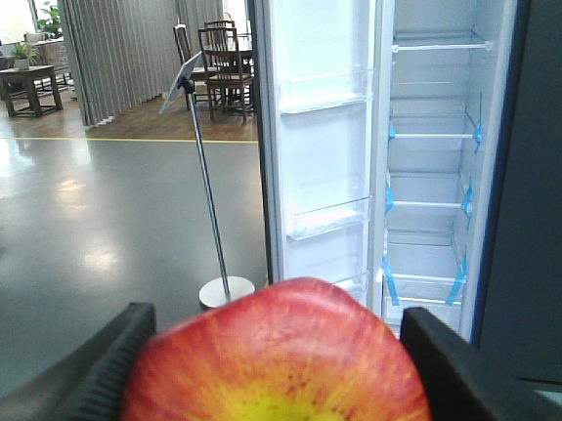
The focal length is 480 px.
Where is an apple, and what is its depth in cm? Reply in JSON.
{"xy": [284, 378], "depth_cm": 8.7}
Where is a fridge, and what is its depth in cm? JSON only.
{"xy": [382, 93], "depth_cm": 144.0}
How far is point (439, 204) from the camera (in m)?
2.042
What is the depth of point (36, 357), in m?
2.060
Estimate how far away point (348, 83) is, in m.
1.363
